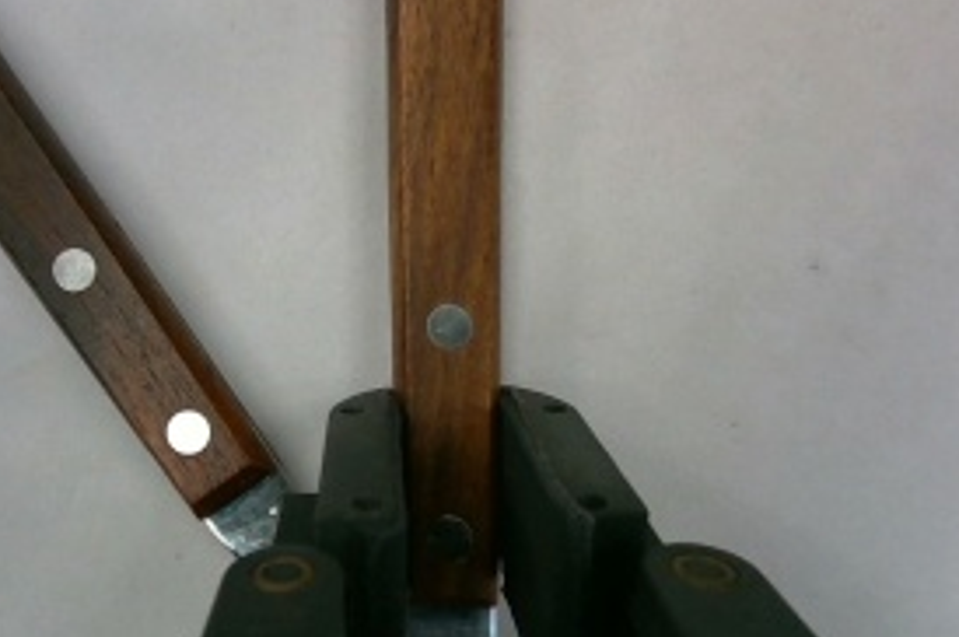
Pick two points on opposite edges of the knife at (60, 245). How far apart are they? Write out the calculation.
True span ≈ 1.4 cm
Edge pixels: (23, 273), (108, 211)
Apparent span = √((108 − 23)² + (273 − 211)²) = 105 px
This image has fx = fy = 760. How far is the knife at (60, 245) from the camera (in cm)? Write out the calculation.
Distance from the camera = focal length × true span ÷ apparent span = 760 × 1.4 ÷ 105 = 10.1 cm
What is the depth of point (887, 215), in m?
0.110
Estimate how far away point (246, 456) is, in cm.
10.2
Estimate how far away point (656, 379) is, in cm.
11.0
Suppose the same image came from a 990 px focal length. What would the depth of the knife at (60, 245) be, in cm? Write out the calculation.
Distance from the camera = focal length × true span ÷ apparent span = 990 × 1.4 ÷ 105 = 13.2 cm
